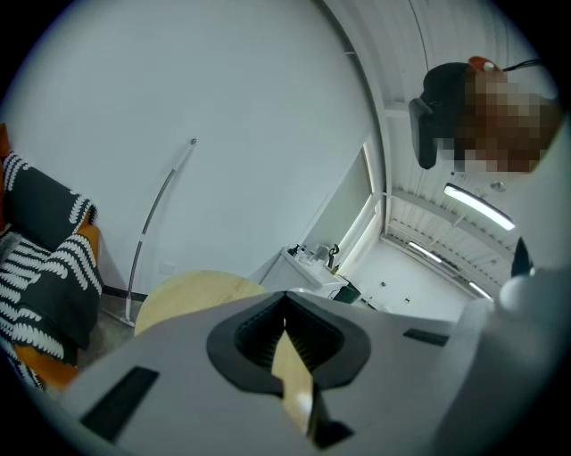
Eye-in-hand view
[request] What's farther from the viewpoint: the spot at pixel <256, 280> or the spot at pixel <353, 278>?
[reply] the spot at pixel <353, 278>
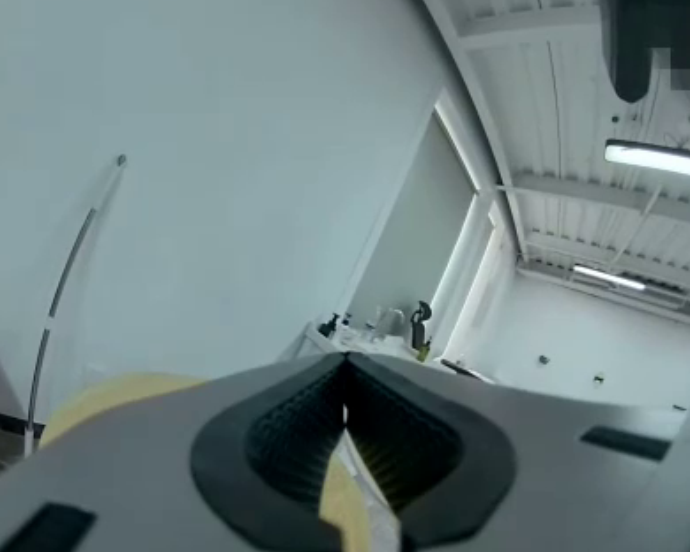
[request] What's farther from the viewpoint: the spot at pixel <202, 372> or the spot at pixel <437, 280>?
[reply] the spot at pixel <437, 280>
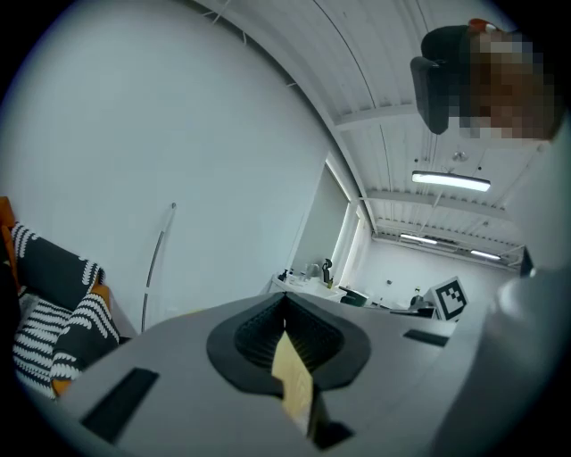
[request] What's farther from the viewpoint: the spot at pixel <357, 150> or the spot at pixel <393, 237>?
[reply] the spot at pixel <393, 237>
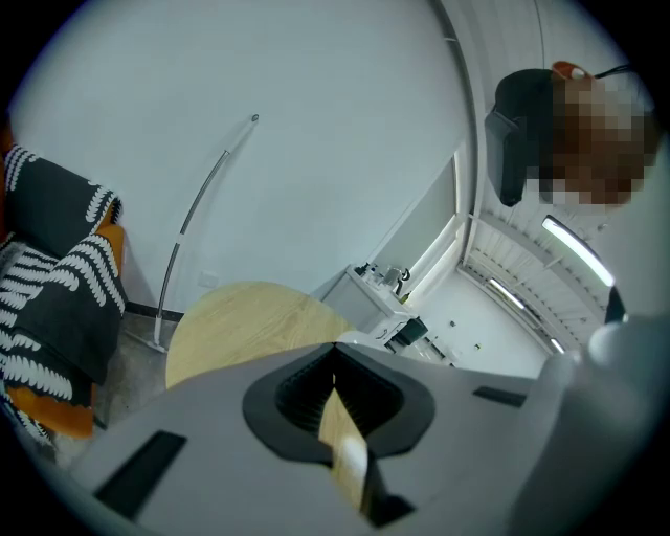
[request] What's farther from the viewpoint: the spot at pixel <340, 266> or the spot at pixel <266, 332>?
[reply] the spot at pixel <340, 266>
